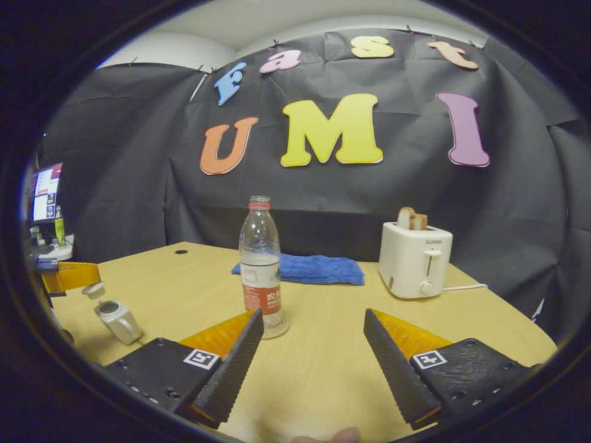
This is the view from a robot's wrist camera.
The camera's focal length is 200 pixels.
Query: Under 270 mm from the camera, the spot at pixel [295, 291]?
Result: No.
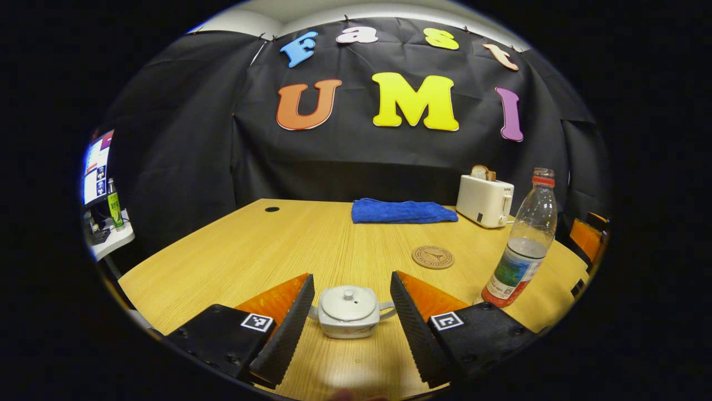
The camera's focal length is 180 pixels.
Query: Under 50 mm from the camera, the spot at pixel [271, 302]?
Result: No.
